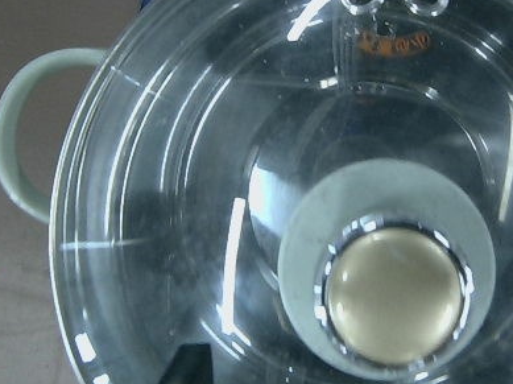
After going 0.6 inches forward, am I still short of the lid located at 392,173?
A. Yes
B. No
A
need to line up on the lid located at 392,173, how much each way
A. right: 0.1 inches; up: 1.7 inches
B. right: 0.1 inches; down: 1.7 inches
A
